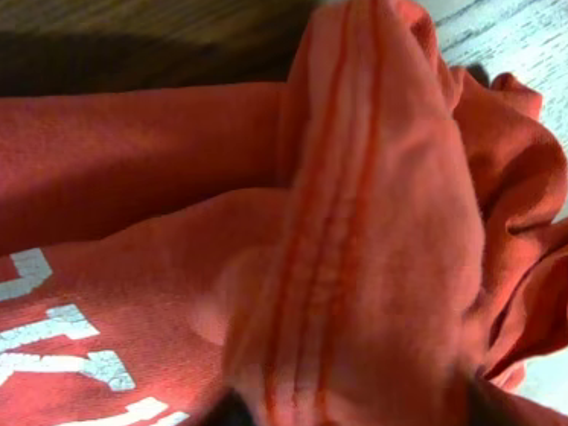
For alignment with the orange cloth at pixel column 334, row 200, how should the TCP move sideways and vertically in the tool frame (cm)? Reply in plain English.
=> Needs 0.3 centimetres left and 3.5 centimetres up to point at the orange cloth.
